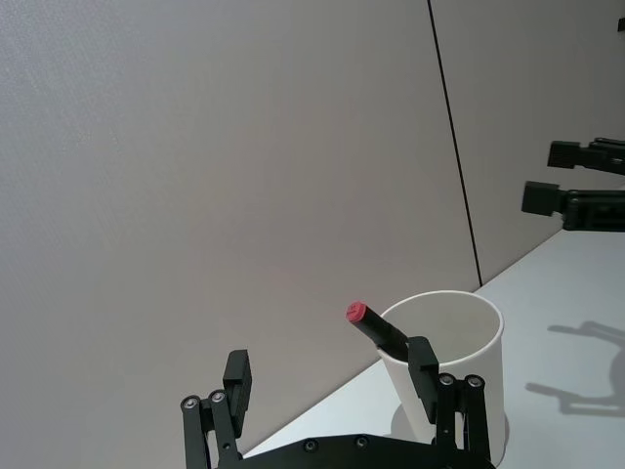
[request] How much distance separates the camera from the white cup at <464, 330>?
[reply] 29.8 cm
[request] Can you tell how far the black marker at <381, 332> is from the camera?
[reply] 25.5 cm
